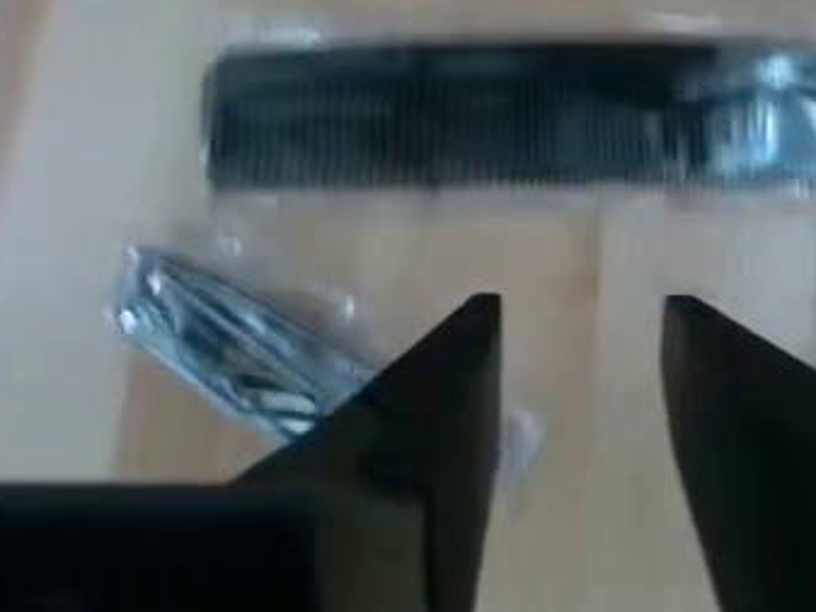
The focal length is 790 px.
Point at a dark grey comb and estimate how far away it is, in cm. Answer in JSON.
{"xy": [657, 112], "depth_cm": 15.1}
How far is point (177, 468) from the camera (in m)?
0.14
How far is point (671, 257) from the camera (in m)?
0.15
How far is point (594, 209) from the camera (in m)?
0.15
